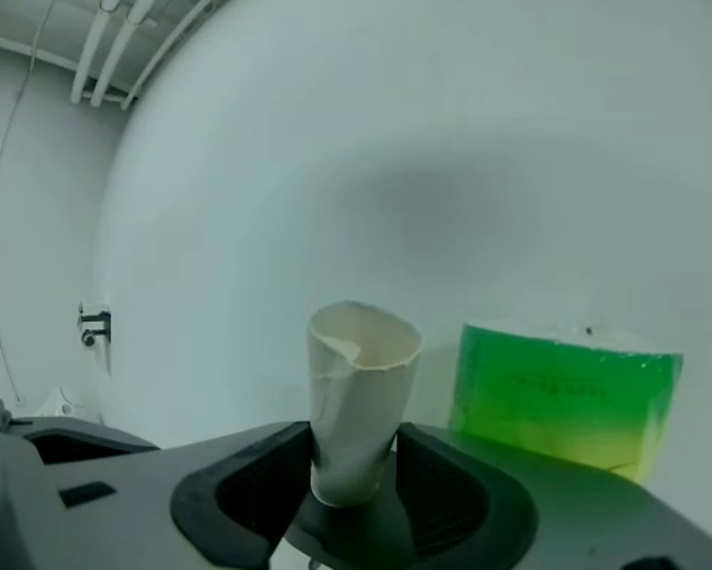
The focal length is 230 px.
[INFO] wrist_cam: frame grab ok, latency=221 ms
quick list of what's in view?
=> gripper jaws, white paper-like cylinder, green-yellow item, pale wall, overhead pipes
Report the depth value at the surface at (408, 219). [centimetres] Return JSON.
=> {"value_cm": 16.3}
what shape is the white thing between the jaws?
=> roughly cylindrical, open at the top
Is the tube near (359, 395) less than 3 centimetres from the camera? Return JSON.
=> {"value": false}
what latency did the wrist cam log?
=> 221 ms
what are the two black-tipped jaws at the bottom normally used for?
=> gripping and holding objects
